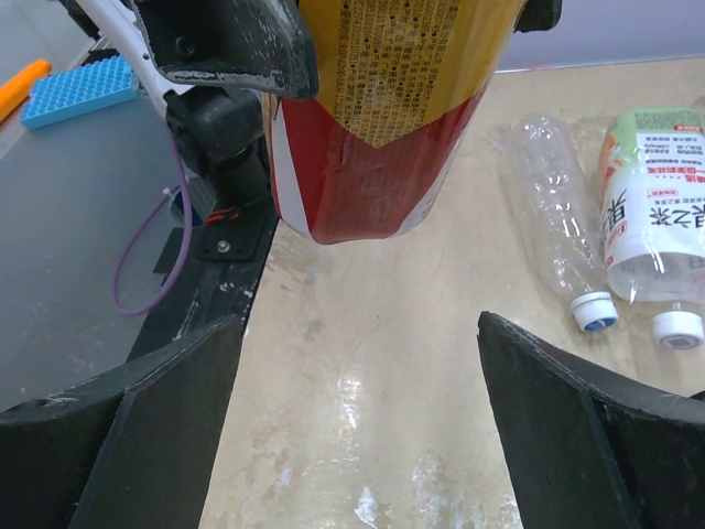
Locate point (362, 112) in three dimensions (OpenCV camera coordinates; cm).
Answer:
(0.0, -4.1, 11.2)

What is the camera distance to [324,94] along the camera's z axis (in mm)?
107

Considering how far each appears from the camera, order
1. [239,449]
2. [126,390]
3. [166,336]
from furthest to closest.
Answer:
1. [166,336]
2. [239,449]
3. [126,390]

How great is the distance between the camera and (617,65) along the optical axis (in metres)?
0.560

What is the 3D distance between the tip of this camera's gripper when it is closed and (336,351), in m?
0.252

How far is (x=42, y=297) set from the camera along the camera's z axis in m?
0.490

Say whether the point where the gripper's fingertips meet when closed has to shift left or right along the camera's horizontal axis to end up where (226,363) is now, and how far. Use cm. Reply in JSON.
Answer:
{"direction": "left", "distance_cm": 4.0}

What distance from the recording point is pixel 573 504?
8.2 cm

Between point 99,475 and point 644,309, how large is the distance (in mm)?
409

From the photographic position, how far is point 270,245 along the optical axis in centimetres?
48.1

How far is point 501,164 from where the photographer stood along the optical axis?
1.610 feet

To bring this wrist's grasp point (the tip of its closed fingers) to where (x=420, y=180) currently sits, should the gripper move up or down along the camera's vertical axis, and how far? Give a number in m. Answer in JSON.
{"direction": "up", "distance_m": 0.047}

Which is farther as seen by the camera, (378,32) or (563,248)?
(563,248)

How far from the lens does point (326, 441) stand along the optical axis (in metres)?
0.349

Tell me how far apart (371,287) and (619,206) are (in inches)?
8.87

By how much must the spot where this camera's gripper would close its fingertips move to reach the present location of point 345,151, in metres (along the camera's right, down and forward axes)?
(-0.003, -0.052, -0.025)

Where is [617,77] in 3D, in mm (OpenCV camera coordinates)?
(327, -247, 546)

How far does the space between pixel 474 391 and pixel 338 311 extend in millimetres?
144

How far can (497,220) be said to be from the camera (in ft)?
1.464

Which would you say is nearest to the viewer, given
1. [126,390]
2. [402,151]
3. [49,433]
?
[49,433]

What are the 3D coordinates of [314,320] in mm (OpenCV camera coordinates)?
(-45, 47, 417)

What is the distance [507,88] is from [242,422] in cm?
51.5

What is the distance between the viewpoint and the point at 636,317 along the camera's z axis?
36.2 cm

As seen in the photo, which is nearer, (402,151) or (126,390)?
(126,390)

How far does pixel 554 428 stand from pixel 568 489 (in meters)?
0.012

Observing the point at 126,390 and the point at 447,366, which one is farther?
the point at 447,366

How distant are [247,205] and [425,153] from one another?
1.338 feet
